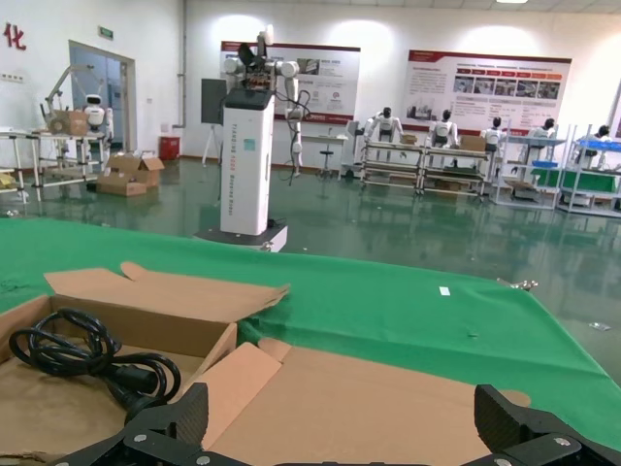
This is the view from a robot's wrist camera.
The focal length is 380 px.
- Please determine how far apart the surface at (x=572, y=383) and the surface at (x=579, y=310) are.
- Approximately 260 centimetres.
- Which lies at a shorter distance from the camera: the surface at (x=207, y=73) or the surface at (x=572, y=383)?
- The surface at (x=572, y=383).
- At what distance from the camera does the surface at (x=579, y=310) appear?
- Approximately 256 centimetres.
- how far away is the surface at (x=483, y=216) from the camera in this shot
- Approximately 493 centimetres.
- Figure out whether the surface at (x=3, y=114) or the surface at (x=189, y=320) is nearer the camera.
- The surface at (x=189, y=320).
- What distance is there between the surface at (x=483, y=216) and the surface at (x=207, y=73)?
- Approximately 523 centimetres.
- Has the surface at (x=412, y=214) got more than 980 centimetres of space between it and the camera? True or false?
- False.
